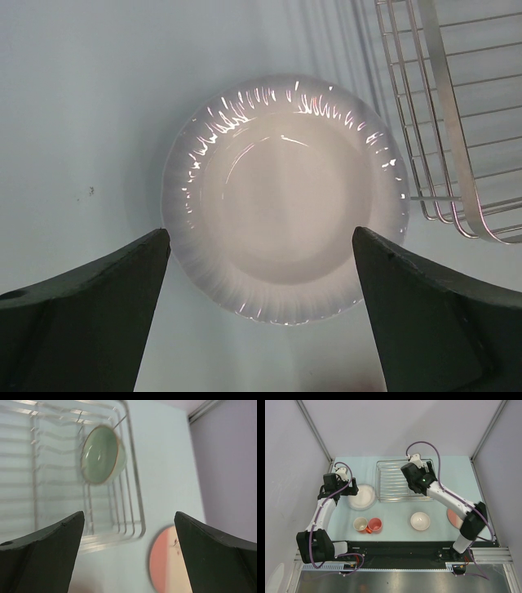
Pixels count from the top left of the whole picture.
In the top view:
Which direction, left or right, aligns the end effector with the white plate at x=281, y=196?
The white plate at x=281, y=196? right.
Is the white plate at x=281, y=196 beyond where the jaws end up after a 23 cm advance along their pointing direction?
no
